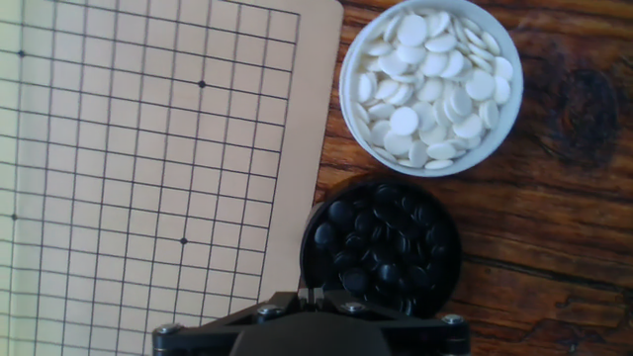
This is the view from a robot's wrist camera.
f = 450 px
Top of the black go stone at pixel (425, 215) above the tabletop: 45 millimetres
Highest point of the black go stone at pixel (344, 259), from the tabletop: 38 millimetres
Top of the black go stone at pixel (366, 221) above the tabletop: 41 millimetres
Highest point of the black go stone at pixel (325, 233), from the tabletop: 41 millimetres
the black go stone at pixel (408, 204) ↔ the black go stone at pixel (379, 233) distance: 33 millimetres
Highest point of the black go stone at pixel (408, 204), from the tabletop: 41 millimetres
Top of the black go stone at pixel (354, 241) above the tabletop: 39 millimetres
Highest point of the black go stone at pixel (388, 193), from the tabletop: 46 millimetres
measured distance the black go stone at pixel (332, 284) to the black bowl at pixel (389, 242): 56 millimetres
